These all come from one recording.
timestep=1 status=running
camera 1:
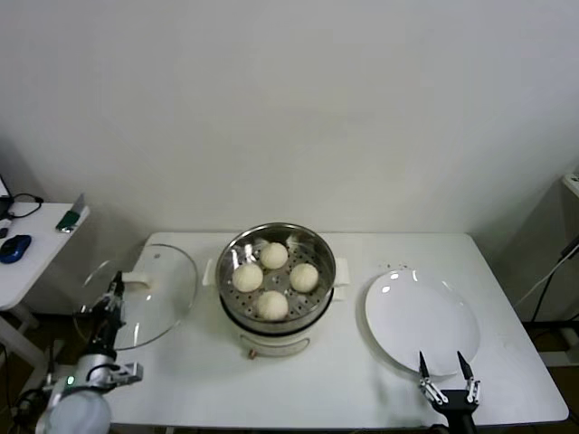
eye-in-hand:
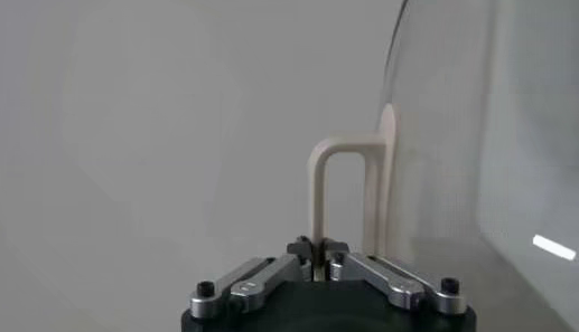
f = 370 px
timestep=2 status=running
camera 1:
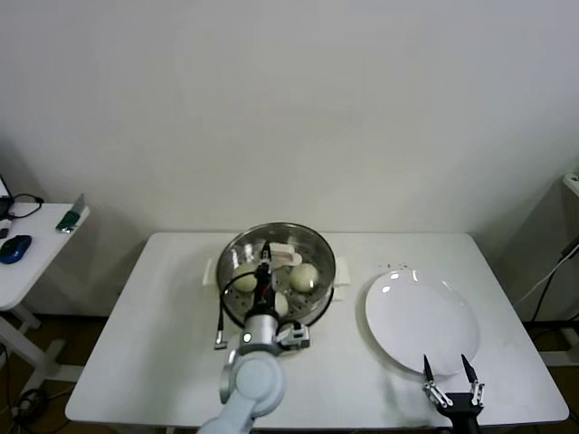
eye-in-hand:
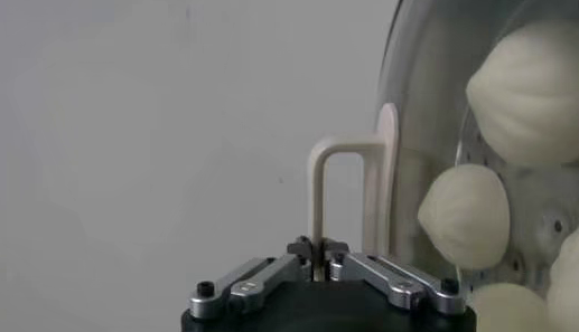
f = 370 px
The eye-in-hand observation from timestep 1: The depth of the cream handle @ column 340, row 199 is five hundred eighty-six millimetres.
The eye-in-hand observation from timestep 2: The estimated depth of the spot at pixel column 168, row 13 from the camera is four hundred ninety-nine millimetres.
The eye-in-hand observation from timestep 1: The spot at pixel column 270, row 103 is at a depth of five hundred sixty-seven millimetres.
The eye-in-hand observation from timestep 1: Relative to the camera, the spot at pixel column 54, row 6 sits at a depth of five hundred sixty millimetres.
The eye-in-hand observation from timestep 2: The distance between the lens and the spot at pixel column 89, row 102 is five hundred twenty-two millimetres.
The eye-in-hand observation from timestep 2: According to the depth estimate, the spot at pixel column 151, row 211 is five hundred thirty-nine millimetres from the camera.
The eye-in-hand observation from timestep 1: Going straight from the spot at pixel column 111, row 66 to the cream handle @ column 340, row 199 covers four hundred sixteen millimetres.
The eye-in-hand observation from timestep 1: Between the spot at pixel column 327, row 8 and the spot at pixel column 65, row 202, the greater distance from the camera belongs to the spot at pixel column 65, row 202.
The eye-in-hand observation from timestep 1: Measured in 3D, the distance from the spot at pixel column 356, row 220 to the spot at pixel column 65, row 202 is five hundred millimetres.
